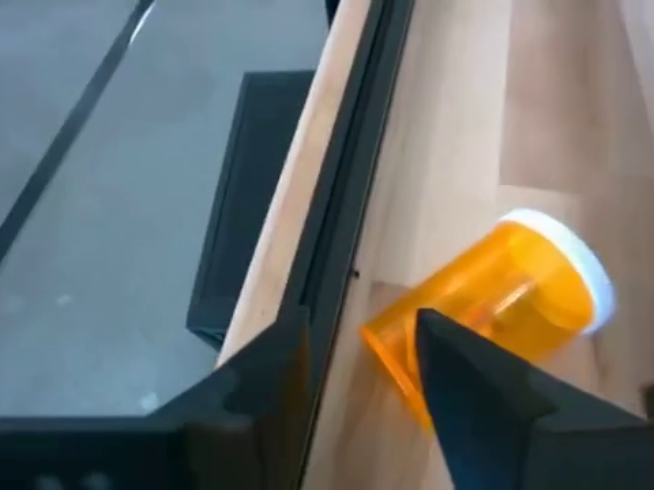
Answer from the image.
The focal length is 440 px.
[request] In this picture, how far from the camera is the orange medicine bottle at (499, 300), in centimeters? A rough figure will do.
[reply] Around 12 centimeters.
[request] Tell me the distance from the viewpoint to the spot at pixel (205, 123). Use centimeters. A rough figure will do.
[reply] Depth: 131 centimeters.
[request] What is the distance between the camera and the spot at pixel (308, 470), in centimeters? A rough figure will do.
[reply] That's 15 centimeters.
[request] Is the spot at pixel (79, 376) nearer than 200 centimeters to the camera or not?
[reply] Yes.
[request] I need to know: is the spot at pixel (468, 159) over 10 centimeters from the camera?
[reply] Yes.
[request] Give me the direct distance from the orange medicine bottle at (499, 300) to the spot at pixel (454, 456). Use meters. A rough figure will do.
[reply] About 0.05 meters.
